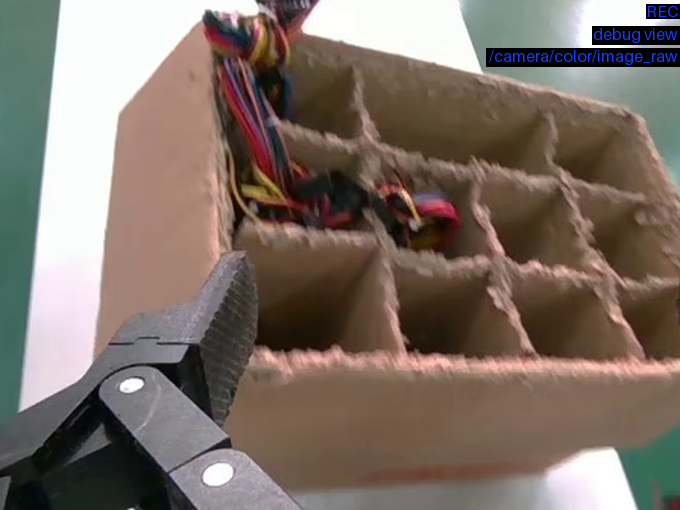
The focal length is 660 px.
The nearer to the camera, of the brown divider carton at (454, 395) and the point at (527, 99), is the brown divider carton at (454, 395).
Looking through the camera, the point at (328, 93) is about 20.4 inches away.
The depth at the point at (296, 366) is 13.4 inches.
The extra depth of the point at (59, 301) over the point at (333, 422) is 8.0 inches.
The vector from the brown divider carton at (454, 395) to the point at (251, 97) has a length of 8.6 inches.
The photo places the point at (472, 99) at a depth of 21.5 inches.
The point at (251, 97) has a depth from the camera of 16.4 inches.
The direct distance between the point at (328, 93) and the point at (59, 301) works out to 11.5 inches.
